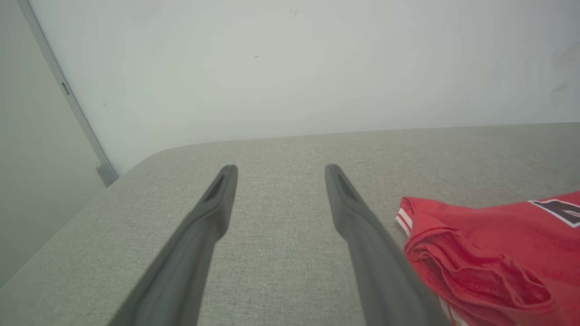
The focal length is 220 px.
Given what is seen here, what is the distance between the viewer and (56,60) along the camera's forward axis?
2.062ft

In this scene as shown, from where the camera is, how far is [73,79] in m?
0.659

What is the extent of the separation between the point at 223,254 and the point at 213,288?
0.036m

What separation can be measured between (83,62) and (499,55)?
46.74 inches

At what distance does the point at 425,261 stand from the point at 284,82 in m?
0.555

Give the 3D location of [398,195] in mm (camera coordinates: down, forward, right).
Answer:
(51, 283, 140)

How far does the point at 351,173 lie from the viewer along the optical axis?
0.336 m

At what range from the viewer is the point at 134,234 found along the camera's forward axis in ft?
0.915

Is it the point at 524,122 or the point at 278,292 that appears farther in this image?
the point at 524,122

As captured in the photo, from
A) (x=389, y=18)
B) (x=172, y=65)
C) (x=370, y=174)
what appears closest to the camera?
(x=370, y=174)

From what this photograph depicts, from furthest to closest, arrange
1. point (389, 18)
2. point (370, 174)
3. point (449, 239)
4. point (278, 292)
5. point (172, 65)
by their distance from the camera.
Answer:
point (172, 65), point (389, 18), point (370, 174), point (278, 292), point (449, 239)

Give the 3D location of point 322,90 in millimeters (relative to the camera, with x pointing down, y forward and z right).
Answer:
(-189, 634, 94)

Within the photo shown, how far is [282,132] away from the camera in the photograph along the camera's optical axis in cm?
70.3

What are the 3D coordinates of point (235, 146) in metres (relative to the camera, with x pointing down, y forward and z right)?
(-0.023, 0.487, -0.121)

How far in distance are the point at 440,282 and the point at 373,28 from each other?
582mm

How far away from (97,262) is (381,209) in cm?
34.5

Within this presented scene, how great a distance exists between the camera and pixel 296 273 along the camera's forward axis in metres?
0.213

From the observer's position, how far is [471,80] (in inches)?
23.50

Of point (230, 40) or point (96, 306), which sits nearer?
point (96, 306)

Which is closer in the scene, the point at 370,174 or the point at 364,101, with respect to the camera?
the point at 370,174

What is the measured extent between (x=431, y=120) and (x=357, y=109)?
9.03 inches

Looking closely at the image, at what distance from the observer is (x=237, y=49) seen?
1.946 ft

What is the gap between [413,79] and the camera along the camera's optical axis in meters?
0.606
